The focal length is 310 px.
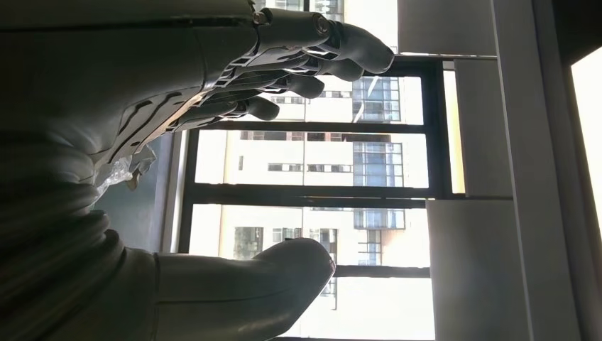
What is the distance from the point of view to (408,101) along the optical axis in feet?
7.132

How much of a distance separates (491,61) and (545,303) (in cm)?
149.5

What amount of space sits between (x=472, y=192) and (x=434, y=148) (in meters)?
0.373

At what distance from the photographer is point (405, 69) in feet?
7.084

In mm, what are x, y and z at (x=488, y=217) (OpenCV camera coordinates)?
(1116, 271, 1831)

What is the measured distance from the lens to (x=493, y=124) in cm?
193.9

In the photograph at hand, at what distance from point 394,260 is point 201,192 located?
1.386 meters

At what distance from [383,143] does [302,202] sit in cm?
71.8

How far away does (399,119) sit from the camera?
2164 mm

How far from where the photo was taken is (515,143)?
1745 mm

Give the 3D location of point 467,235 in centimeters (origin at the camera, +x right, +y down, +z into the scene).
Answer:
(98.5, 37.6, 182.0)

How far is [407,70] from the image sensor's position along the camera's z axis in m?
2.158

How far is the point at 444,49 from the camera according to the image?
2035 mm

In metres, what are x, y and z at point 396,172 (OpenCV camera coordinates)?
(0.647, 0.001, 2.118)

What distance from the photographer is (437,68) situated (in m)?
2.137

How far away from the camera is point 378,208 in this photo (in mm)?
2085

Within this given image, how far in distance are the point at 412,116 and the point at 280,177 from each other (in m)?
1.028

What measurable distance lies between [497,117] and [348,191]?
106.6 centimetres
